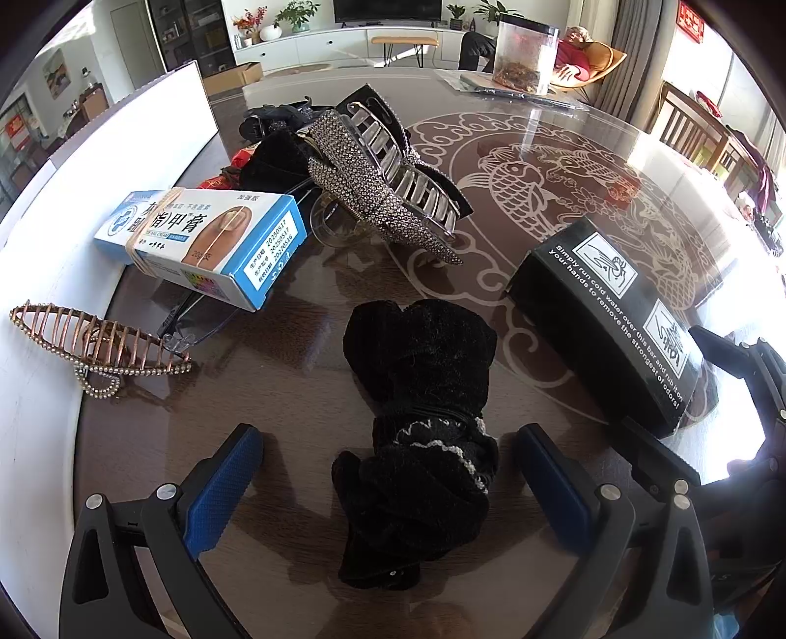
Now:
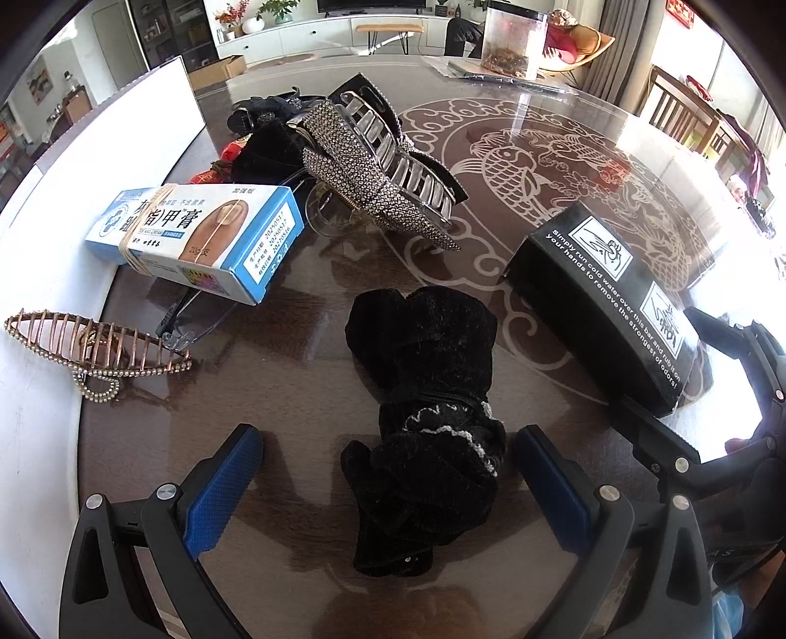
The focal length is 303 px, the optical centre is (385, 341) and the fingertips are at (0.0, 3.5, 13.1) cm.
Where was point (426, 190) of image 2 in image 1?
[430, 203]
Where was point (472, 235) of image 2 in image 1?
[476, 249]
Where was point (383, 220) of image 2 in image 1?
[386, 232]
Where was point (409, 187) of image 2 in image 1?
[413, 199]
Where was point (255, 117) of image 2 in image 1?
[267, 125]
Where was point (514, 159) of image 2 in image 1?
[522, 174]
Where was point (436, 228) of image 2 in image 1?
[439, 241]
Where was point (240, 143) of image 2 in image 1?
[250, 150]
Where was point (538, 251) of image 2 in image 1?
[541, 267]
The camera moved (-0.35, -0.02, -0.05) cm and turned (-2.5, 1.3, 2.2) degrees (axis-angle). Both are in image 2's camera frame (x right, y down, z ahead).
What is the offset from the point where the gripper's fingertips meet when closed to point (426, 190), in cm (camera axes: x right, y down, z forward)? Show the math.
Match in image 1: (430, 203)
Lens distortion: small
Corrected for the turn = (430, 203) rotated by (2.5, -1.3, -2.2) degrees = (418, 186)
Parallax in x = 418 - 426 = -8 px, too small to triangulate
Estimated depth ≈ 12.8 cm
Right of the camera ≈ 1.9 cm
Down from the camera ≈ -7.0 cm
From the fingertips = (right, down, depth) - fingertips = (1.9, -7.0, 12.8) - (0.0, 3.5, 13.1) = (1.9, -10.5, -0.3) cm
Between the fingers? no
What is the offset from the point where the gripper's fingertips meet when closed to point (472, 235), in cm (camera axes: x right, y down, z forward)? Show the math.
Match in image 1: (476, 249)
Lens distortion: small
Corrected for the turn = (476, 249) rotated by (2.5, -1.3, -2.2) degrees = (466, 232)
Parallax in x = 466 - 472 = -6 px, too small to triangulate
Estimated depth ≈ 15.5 cm
Right of the camera ≈ 4.8 cm
Down from the camera ≈ -5.8 cm
From the fingertips = (right, down, depth) - fingertips = (4.8, -5.8, 15.5) - (0.0, 3.5, 13.1) = (4.8, -9.3, 2.4) cm
Between the fingers? no
